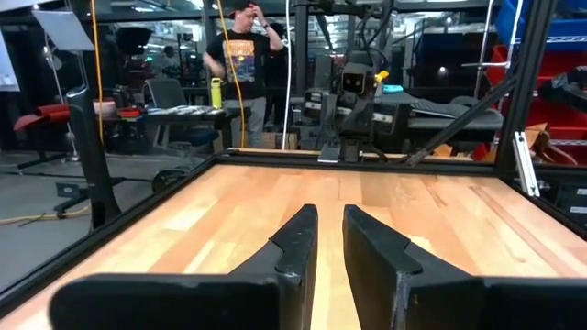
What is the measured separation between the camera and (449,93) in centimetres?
317.5

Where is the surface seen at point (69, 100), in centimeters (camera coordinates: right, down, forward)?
(-146.2, -43.6, 189.3)

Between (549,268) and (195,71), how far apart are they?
12.607 feet

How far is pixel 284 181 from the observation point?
2.259 feet

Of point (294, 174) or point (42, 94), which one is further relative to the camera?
point (42, 94)

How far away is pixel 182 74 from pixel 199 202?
3545mm

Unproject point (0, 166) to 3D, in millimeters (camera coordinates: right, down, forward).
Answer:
(-3616, -19, 3600)

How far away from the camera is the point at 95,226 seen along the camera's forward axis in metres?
2.205

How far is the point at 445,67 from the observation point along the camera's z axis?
10.274ft

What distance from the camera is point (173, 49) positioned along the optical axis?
11.819 feet

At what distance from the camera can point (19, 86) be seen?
11.882 ft

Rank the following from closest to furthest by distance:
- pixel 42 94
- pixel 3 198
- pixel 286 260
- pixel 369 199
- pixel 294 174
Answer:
pixel 286 260 < pixel 369 199 < pixel 294 174 < pixel 3 198 < pixel 42 94

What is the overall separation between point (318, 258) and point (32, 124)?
2.794 metres

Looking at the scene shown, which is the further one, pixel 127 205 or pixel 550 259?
pixel 127 205

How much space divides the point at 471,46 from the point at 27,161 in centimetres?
541.9

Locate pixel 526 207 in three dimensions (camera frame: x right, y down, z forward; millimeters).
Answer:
(436, 75, 555)

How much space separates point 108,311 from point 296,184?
0.641m

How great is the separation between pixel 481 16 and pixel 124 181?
4.099 meters

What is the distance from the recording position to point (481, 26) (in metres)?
2.929

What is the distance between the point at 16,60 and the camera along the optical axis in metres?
3.556

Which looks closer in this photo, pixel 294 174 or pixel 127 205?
pixel 294 174

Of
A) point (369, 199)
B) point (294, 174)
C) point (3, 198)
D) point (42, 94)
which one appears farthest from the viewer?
point (42, 94)

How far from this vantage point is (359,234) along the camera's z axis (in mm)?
82
